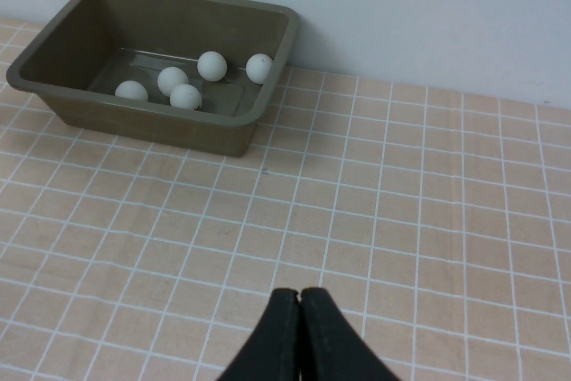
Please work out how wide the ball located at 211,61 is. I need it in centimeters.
Approximately 3.9 centimetres.
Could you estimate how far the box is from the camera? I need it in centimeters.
The box sits about 69.3 centimetres away.
